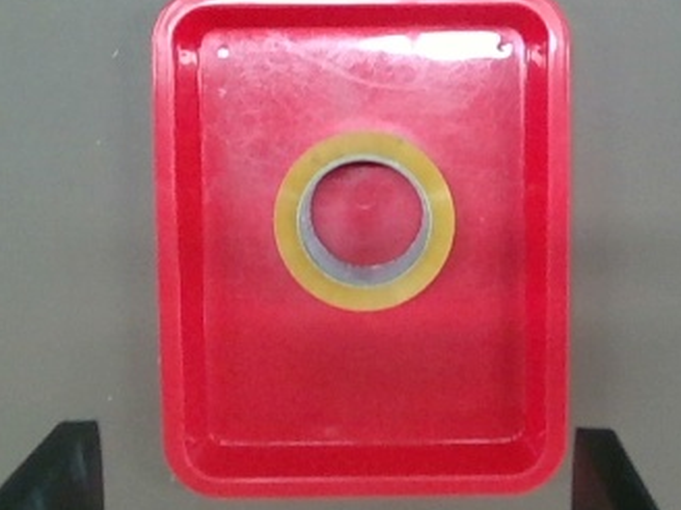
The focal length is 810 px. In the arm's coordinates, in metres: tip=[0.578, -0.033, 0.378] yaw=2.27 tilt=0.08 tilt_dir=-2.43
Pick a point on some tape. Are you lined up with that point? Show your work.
Tape: pixel (364, 220)
Spot straight below the gripper: (377, 224)
Error right in the image ≈ -0.009 m
Error up in the image ≈ 0.003 m
Image right, in the arm's axes = (cos(yaw), sin(yaw)) = (cos(2.27), sin(2.27)) = (-0.644, 0.765)
Image up, in the arm's axes = (-sin(yaw), cos(yaw)) = (-0.765, -0.644)
Move = error right · image right + error up · image up = -0.009 · (-0.644, 0.765) + 0.003 · (-0.765, -0.644) = (0.004, -0.009) m
Target = tip + move = (0.578, -0.033) + (0.004, -0.009) = (0.582, -0.042) m
Length of the move = √(0.004² + (-0.009)²) = 0.010 m
Lined up (within 0.02 m)? 0.010 < 0.02, so yes
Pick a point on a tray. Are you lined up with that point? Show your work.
Tray: pixel (229, 378)
Spot straight below the gripper: (377, 224)
Error right in the image ≈ -0.102 m
Error up in the image ≈ -0.105 m
Image right, in the arm's axes = (cos(yaw), sin(yaw)) = (cos(2.27), sin(2.27)) = (-0.644, 0.765)
Image up, in the arm's axes = (-sin(yaw), cos(yaw)) = (-0.765, -0.644)
Move = error right · image right + error up · image up = -0.102 · (-0.644, 0.765) + (-0.105) · (-0.765, -0.644) = (0.146, -0.010) m
Target = tip + move = (0.578, -0.033) + (0.146, -0.010) = (0.724, -0.043) m
Length of the move = √(0.146² + (-0.010)²) = 0.146 m
Lined up (within 0.02 m)? 0.146 ≥ 0.02, so no
